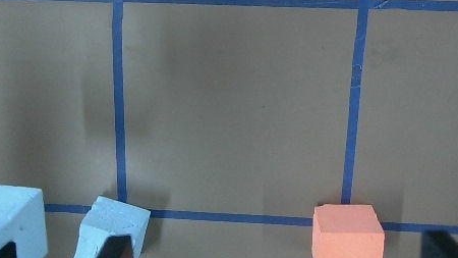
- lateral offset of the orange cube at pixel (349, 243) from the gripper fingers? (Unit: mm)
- 95 mm to the right
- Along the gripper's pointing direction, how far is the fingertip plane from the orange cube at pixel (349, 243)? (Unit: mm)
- 290 mm
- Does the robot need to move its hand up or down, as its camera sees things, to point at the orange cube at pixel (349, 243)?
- down
